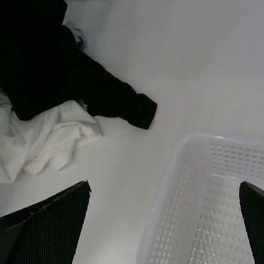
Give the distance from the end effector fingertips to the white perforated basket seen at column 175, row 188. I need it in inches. ~9.1 inches
